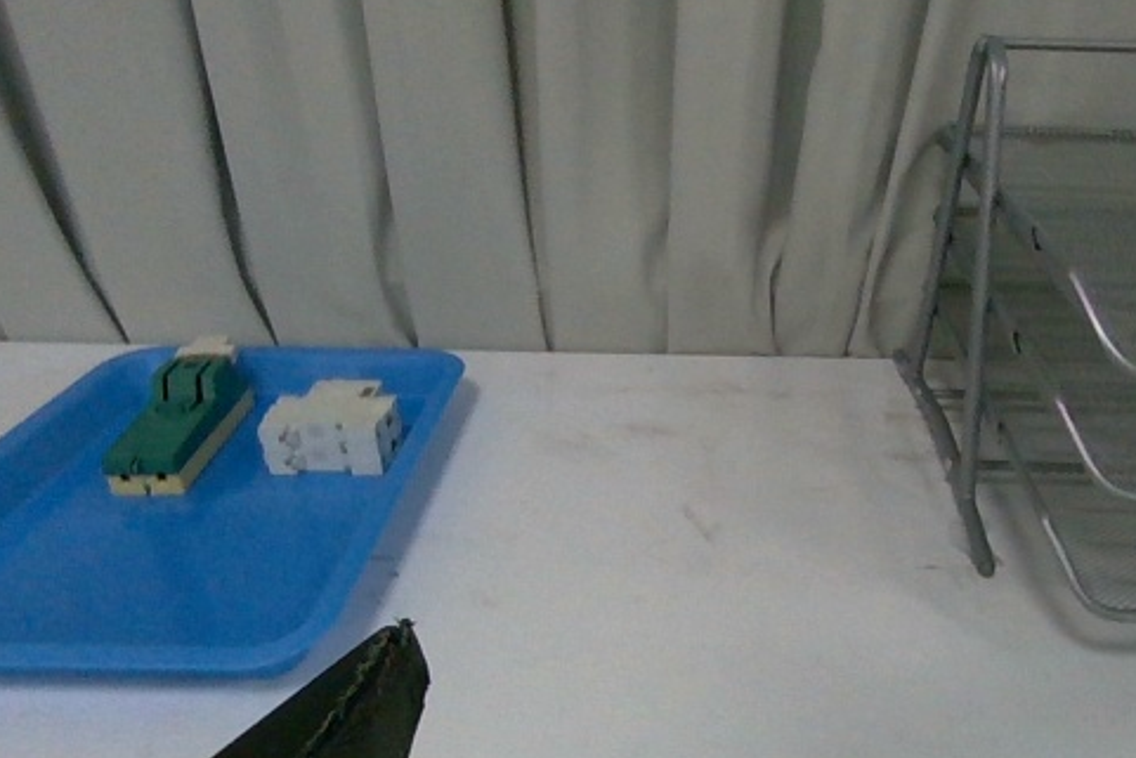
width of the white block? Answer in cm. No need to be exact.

Probably around 8cm.

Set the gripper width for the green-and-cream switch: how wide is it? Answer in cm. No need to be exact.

I'd put it at 6cm.

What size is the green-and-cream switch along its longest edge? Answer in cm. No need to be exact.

I'd put the green-and-cream switch at 12cm.

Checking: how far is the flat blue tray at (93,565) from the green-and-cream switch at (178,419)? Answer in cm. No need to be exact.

Around 11cm, point to point.

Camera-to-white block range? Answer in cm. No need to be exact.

I'd estimate 58cm.

